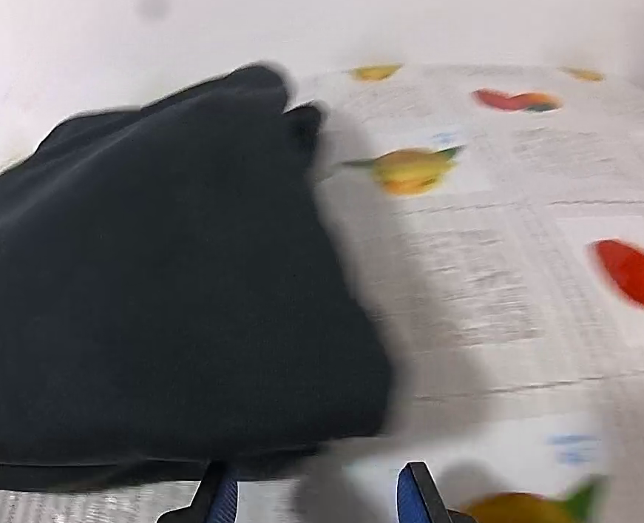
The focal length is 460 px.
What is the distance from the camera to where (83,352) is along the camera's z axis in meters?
0.138

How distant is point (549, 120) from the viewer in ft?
1.132

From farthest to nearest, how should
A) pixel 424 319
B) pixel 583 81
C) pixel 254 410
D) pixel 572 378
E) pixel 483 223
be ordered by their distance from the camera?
pixel 583 81 > pixel 483 223 > pixel 424 319 > pixel 572 378 > pixel 254 410

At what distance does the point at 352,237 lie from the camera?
242mm

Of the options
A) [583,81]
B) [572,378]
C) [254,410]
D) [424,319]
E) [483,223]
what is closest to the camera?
[254,410]

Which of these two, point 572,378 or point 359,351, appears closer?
point 359,351

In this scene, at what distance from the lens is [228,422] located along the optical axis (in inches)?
4.80

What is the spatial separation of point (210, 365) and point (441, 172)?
21.0cm

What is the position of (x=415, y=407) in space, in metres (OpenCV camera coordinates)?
(0.034, 0.051, 0.155)

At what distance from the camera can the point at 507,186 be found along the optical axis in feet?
0.868

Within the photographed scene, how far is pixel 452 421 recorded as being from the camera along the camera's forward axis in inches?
5.83

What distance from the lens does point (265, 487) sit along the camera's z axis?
0.453 feet

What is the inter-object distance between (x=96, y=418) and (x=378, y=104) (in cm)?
35.6

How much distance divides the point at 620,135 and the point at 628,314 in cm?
22.9

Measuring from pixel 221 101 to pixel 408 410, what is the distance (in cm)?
17.8

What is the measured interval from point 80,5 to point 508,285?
0.549 metres

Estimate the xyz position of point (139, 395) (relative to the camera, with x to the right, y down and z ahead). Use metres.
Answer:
(-0.056, 0.039, 0.128)

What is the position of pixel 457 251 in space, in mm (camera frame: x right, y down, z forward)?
(67, -7, 221)

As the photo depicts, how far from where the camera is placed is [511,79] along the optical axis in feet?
1.441

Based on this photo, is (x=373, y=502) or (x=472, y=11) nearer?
(x=373, y=502)

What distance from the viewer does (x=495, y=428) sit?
0.143 meters

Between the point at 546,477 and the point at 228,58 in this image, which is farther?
the point at 228,58

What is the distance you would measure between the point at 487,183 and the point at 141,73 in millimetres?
430
